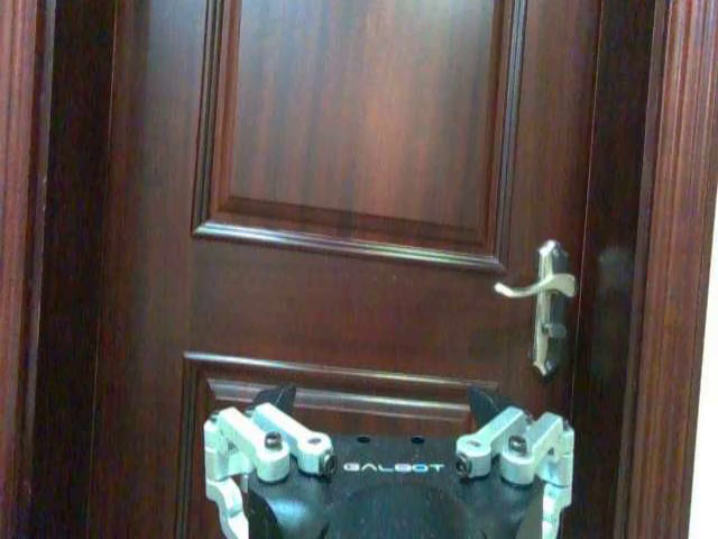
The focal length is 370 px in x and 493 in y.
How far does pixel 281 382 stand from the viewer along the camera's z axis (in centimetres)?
49.7

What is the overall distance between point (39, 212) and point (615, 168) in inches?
27.14

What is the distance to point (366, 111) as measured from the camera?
0.503 metres

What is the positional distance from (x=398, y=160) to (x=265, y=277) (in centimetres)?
22.2

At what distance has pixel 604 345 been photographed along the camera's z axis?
1.538 ft

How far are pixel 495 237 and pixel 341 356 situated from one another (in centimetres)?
25.3

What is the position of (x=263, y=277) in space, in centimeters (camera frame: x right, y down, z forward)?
(-13.8, 0.5, 49.4)

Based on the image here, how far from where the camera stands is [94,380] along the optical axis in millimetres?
475

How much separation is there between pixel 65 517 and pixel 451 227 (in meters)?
0.568

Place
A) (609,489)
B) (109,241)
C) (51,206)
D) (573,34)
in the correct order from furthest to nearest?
1. (573,34)
2. (109,241)
3. (609,489)
4. (51,206)

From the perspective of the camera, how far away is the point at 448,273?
512 millimetres

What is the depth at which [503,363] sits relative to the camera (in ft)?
1.698

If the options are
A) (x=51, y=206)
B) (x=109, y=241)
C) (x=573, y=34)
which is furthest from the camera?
(x=573, y=34)

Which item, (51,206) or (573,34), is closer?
(51,206)

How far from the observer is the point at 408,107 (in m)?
0.508

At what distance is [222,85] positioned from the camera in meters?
0.488

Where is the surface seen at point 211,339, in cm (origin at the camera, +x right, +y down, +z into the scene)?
(-20.8, 6.8, 49.0)

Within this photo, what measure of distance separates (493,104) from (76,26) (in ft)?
1.725

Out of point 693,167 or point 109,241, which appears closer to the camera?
point 693,167

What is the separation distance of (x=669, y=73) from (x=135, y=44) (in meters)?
0.668

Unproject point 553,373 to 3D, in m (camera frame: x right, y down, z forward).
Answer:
(0.274, 0.109, 0.521)

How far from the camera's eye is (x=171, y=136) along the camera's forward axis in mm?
483

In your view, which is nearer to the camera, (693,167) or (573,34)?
(693,167)
